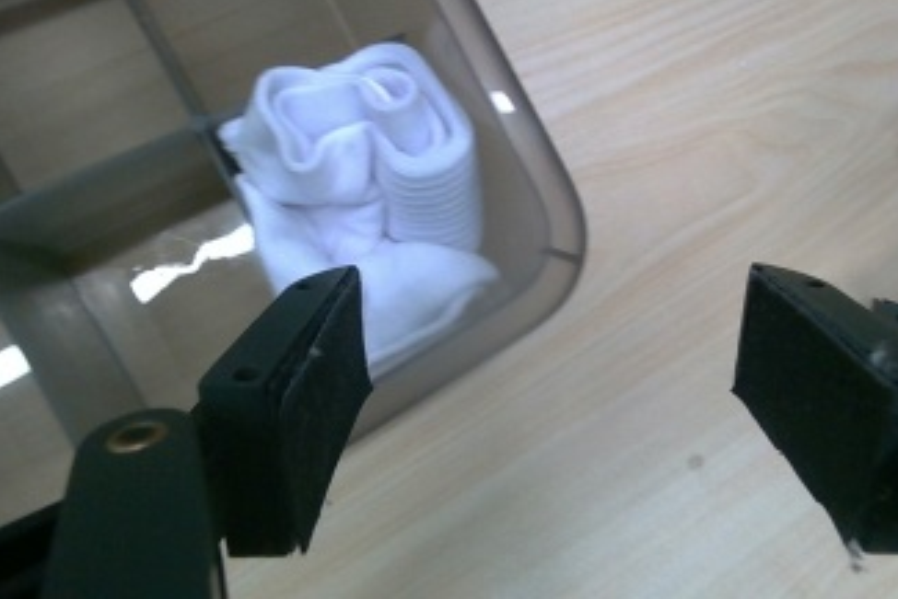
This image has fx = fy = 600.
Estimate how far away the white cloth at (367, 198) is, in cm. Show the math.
True size ≈ 7.0 cm
Edges: (325, 69), (415, 345)
Size in pixels = √((415 - 325)² + (345 - 69)²) = 290 px
Depth = focal length × true size / size in pixels = 600 × 7.0 / 290 = 14.5 cm
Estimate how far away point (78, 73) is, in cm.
18.8
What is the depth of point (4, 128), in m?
0.181
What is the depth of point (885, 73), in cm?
26.6
